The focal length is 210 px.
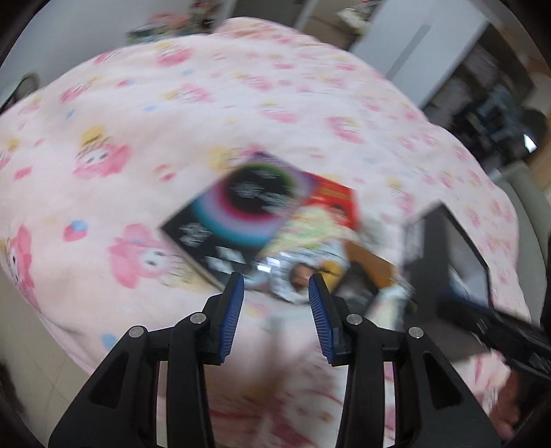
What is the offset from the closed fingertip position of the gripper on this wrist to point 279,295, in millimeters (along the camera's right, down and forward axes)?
(6, 36, 77)

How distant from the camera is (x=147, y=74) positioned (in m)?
0.273

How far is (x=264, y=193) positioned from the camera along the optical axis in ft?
0.795

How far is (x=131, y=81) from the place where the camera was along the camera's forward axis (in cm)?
25.1

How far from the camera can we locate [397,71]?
1.167m

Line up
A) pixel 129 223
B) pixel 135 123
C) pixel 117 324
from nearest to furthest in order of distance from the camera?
pixel 117 324 < pixel 129 223 < pixel 135 123

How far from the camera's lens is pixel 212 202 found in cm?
22.2

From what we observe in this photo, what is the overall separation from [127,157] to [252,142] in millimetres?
177

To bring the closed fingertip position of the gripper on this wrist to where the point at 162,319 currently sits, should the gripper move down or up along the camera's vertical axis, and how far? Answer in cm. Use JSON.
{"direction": "down", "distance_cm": 3.6}

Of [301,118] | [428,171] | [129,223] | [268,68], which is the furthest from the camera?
[428,171]

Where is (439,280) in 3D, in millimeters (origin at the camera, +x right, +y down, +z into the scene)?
(234, 77, 224)

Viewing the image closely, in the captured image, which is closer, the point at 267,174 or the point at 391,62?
the point at 267,174

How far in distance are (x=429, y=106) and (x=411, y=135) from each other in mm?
1211

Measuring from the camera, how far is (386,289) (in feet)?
0.878

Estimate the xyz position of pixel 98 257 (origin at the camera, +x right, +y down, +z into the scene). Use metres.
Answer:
(-0.149, 0.027, 0.133)

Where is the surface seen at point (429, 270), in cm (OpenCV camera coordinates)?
(23.7, 6.8, 25.4)

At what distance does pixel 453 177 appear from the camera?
62.3cm

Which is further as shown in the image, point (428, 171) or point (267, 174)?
point (428, 171)

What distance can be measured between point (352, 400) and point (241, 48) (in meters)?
0.633

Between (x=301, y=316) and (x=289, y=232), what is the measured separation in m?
0.095

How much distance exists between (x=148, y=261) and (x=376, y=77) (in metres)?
0.952

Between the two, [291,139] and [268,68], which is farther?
[268,68]

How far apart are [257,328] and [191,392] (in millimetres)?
144

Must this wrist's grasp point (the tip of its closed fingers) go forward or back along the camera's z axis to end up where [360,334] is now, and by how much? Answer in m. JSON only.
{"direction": "back", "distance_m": 0.062}

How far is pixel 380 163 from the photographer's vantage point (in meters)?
0.414

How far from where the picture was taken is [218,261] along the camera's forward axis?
0.187 m

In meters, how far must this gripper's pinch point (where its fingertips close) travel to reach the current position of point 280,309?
0.089
